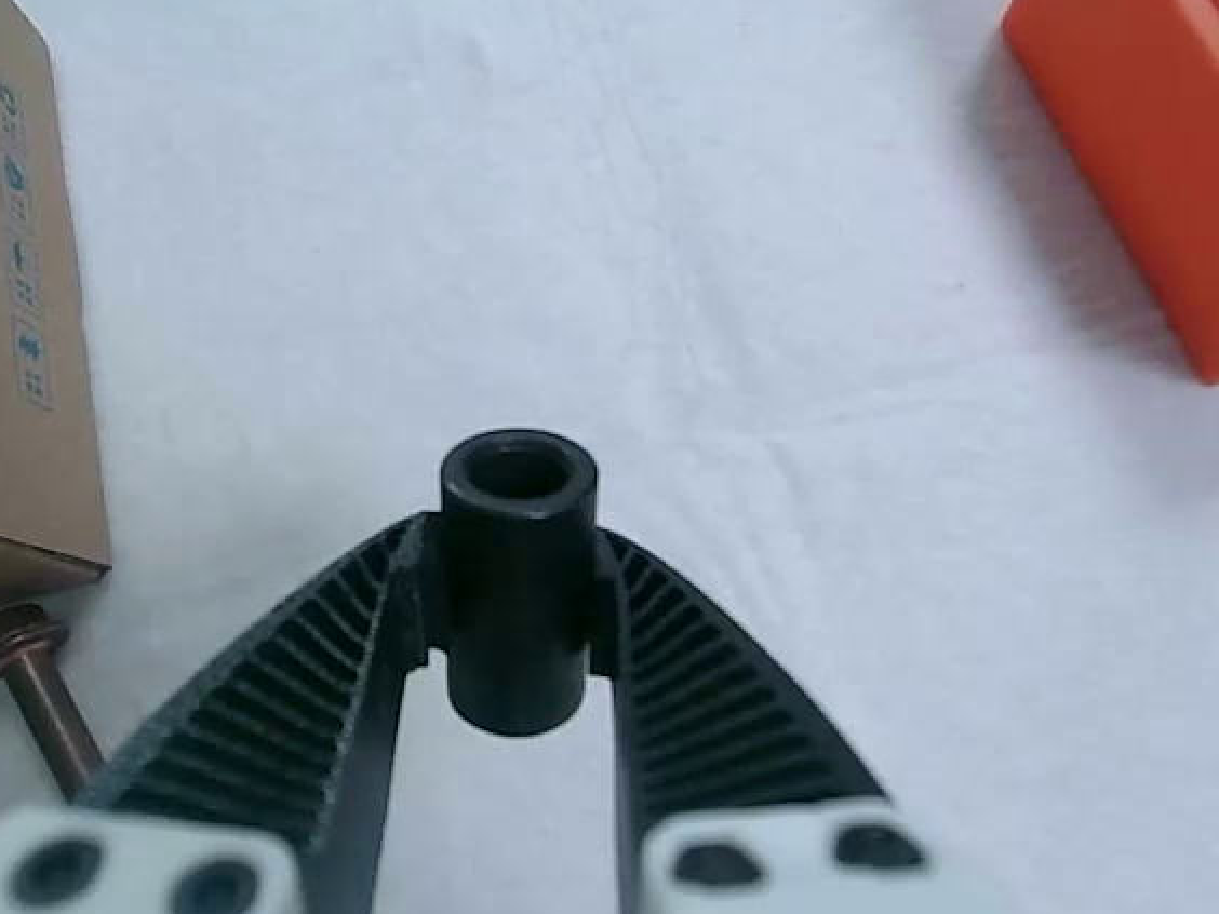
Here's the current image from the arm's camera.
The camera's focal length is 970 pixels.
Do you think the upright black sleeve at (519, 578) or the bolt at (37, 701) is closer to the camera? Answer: The upright black sleeve.
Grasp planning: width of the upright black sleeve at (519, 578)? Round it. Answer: 2 cm.
